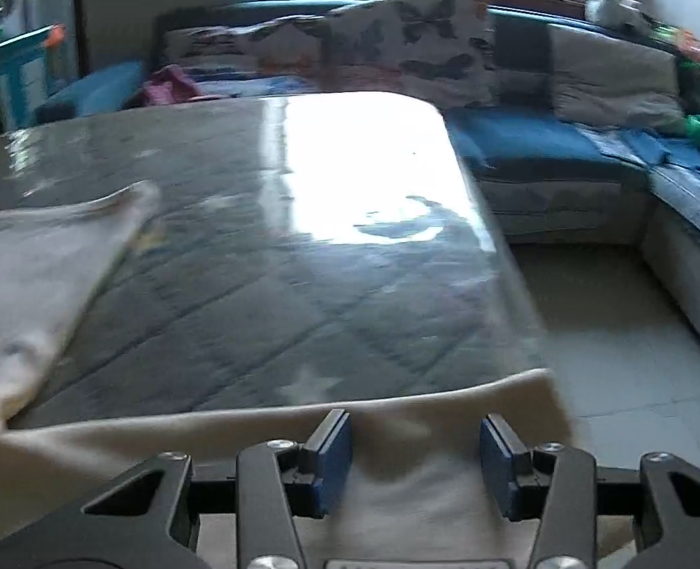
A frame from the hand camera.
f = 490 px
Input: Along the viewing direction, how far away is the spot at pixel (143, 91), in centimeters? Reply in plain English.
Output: The distance between the lens and the spot at pixel (143, 91) is 140.4 centimeters.
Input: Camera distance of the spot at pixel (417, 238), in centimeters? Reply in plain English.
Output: The estimated depth of the spot at pixel (417, 238) from the camera is 28.1 centimeters.
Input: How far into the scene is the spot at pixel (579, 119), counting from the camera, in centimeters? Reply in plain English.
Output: The distance between the lens and the spot at pixel (579, 119) is 160.6 centimeters.
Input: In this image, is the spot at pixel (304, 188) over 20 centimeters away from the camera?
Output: yes
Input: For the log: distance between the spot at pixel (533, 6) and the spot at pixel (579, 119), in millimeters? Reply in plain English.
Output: The straight-line distance between the spot at pixel (533, 6) and the spot at pixel (579, 119) is 785 millimeters.
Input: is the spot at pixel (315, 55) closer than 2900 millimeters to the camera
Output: yes
